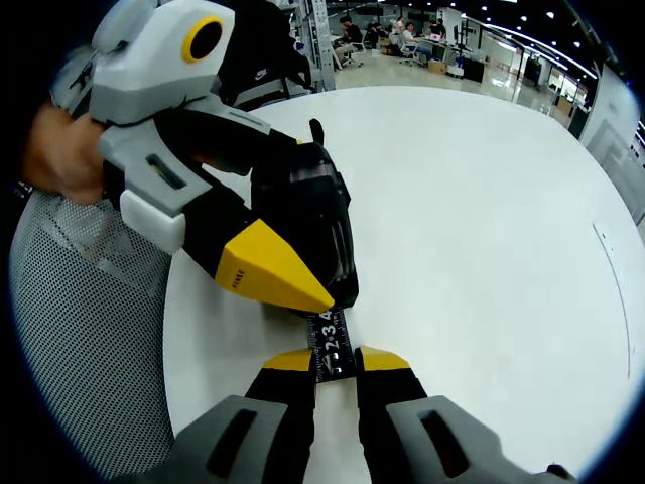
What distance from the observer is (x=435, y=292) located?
0.14 meters

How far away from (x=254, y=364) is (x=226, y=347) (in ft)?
0.09

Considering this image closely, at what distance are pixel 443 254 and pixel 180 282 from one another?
0.23 m

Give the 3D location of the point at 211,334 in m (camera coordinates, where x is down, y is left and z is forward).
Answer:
(0.066, 0.093, 0.138)

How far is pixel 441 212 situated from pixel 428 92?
0.38m

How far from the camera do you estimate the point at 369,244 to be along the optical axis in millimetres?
164

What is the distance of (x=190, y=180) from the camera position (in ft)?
0.23

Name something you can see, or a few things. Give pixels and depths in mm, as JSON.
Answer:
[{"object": "blade", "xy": [331, 338], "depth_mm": 112}]

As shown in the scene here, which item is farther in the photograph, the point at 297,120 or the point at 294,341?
the point at 297,120

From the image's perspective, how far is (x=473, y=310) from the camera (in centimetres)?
12.6

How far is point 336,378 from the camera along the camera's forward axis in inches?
3.98

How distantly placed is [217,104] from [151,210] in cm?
10.7

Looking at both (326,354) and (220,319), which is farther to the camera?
(220,319)

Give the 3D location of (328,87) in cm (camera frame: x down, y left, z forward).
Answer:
(-66.4, 0.9, 69.7)

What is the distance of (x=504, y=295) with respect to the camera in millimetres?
125

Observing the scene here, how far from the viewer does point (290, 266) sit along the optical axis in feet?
0.26

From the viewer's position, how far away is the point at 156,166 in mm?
62

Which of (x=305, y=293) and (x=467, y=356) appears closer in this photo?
(x=305, y=293)
